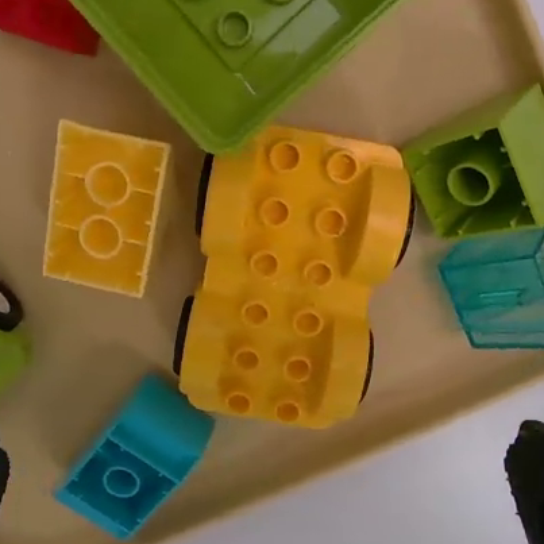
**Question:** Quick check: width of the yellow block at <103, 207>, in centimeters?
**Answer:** approx. 3.2 centimeters

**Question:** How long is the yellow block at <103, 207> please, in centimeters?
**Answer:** approx. 4.7 centimeters

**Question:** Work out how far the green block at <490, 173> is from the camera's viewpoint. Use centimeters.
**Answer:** approx. 14.6 centimeters

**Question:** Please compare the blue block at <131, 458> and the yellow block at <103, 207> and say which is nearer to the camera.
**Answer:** the yellow block

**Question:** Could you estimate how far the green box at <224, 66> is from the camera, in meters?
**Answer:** approx. 0.146 meters

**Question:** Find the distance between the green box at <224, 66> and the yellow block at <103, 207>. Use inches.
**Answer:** approx. 2.2 inches

